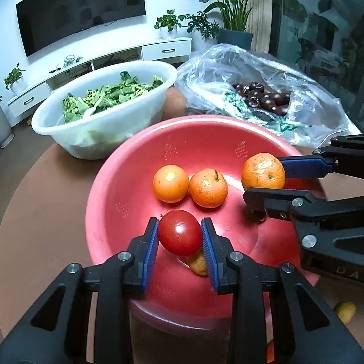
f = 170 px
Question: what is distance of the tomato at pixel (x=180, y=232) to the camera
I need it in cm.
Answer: Estimated at 10.5 centimetres.

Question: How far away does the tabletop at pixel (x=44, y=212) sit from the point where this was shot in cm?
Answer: It's 18.4 centimetres away.

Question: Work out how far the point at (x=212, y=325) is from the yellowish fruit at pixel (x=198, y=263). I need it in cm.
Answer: I'd say 5.9 centimetres.

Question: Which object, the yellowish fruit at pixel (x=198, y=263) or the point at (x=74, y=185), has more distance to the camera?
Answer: The point at (x=74, y=185).

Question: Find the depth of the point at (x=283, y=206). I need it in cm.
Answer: It's about 9.9 centimetres away.

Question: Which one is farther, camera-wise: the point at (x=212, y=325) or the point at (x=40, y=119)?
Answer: The point at (x=40, y=119).

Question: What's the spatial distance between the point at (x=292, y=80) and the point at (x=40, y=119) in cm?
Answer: I'd say 43.8 centimetres.

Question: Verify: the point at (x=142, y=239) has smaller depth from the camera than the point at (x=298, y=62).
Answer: yes

